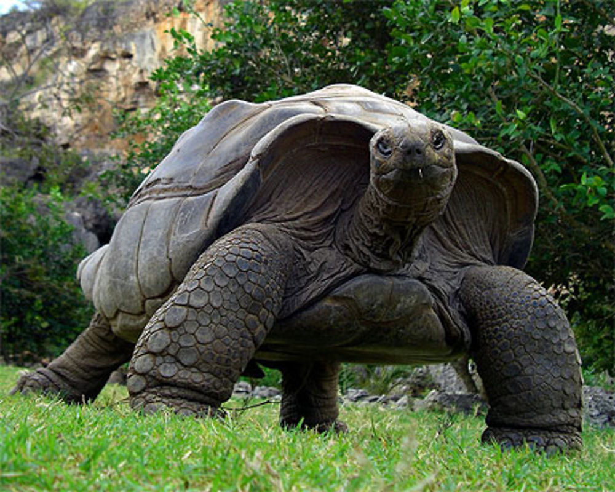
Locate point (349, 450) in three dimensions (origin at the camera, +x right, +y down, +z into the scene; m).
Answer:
(0.09, 0.45, 1.69)

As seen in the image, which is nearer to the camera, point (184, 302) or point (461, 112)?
point (184, 302)

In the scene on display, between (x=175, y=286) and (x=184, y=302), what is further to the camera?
(x=175, y=286)

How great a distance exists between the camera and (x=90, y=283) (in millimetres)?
3680

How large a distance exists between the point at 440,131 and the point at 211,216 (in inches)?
32.7

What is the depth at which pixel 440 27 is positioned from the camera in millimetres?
4629

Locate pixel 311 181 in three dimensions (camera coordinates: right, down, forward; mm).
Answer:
(15, -236, 2838)

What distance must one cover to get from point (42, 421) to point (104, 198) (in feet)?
25.3

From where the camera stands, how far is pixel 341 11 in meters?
6.36

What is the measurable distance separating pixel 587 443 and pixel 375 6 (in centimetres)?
400

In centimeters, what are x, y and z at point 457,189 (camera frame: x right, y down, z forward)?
(58, -22, 301)

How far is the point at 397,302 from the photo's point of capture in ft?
8.69

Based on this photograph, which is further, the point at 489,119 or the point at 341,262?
the point at 489,119

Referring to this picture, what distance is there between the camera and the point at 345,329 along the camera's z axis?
270cm

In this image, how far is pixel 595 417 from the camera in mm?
5473

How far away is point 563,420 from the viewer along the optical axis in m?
2.57

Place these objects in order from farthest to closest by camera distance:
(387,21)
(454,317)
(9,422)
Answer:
(387,21), (454,317), (9,422)

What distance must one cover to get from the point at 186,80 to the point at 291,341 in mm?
4791

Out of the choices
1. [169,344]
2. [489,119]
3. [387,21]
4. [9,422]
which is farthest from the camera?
[387,21]

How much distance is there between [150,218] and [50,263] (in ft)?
26.2

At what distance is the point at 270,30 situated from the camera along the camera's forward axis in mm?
6562

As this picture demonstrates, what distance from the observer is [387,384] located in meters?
8.30

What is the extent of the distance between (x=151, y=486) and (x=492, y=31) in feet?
10.9
